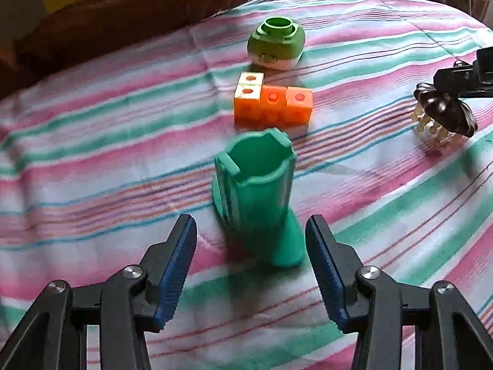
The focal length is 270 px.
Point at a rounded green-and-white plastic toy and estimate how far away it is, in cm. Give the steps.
Location: (275, 44)
Edge pixels: (248, 38), (304, 48)
Apparent size = sqrt((304 - 248)**2 + (48 - 38)**2) = 57 px
Real size ~ 5.3 cm
Distance = focal length * real size / apparent size = 270 * 5.3 / 57 = 25.1 cm
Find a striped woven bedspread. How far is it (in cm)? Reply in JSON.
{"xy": [81, 159], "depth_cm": 18.5}
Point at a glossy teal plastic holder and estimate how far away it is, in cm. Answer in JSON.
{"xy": [256, 193], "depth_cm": 10.9}
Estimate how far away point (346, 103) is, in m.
0.219
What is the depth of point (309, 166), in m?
0.180
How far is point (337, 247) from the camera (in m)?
0.090
